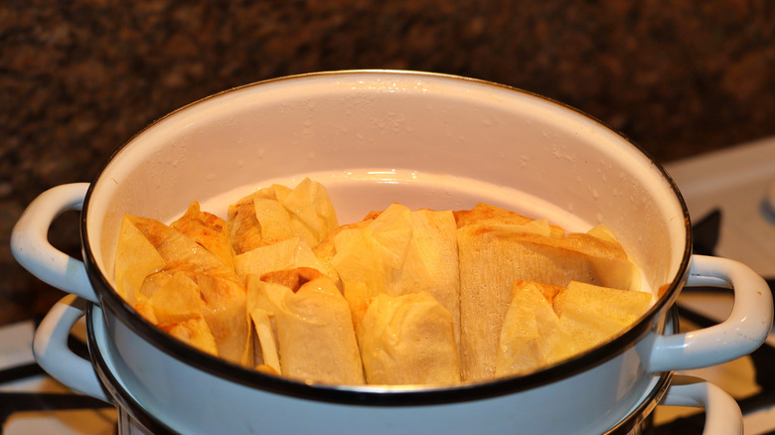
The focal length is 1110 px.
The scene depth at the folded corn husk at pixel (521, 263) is 51.0 cm.
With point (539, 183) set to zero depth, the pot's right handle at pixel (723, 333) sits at -13.4 cm.
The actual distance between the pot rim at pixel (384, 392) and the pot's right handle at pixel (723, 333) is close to 15.2 cm.
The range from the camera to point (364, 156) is 60.9 cm.
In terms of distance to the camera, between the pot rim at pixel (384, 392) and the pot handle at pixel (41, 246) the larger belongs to the pot handle.
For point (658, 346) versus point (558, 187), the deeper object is point (558, 187).
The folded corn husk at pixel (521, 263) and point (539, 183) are 9.1 cm apart.
